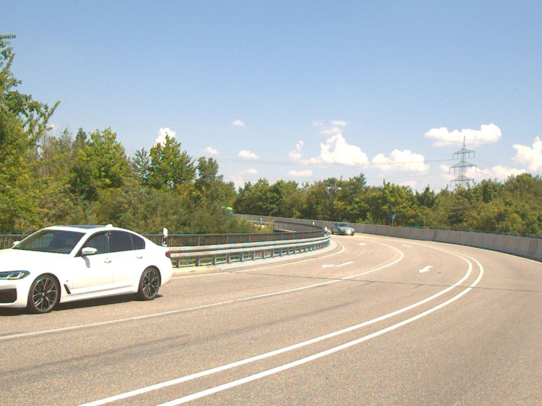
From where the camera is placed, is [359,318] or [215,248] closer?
[359,318]

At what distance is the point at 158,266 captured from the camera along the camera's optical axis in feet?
50.5

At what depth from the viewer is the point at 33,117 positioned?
89.7 feet

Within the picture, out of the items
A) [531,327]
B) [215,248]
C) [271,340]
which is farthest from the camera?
[215,248]

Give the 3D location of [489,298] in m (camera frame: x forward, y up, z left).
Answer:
(17.97, -2.27, -5.43)

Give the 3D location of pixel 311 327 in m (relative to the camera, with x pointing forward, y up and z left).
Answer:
(11.81, -1.94, -0.67)

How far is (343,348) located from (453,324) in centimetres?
390

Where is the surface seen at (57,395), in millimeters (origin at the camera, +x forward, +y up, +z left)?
(6682, -1700, 1977)

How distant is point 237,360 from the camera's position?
8659 millimetres

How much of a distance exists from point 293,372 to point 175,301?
297 inches

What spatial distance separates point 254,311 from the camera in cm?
1391

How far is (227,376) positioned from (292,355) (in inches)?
61.7

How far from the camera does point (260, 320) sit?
12.6 m

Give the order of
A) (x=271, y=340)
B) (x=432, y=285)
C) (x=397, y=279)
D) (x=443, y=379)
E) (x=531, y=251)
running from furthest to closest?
(x=531, y=251) → (x=397, y=279) → (x=432, y=285) → (x=271, y=340) → (x=443, y=379)

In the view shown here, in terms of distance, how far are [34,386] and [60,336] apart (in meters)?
3.41

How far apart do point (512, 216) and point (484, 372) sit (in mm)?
67843

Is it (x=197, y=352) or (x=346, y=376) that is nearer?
(x=346, y=376)

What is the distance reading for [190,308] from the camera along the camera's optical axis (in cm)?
1401

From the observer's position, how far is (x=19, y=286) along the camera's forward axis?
1277 centimetres

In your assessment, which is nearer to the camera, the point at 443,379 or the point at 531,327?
the point at 443,379

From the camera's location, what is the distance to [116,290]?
560 inches

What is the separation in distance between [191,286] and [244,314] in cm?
529

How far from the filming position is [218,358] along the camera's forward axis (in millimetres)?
8812
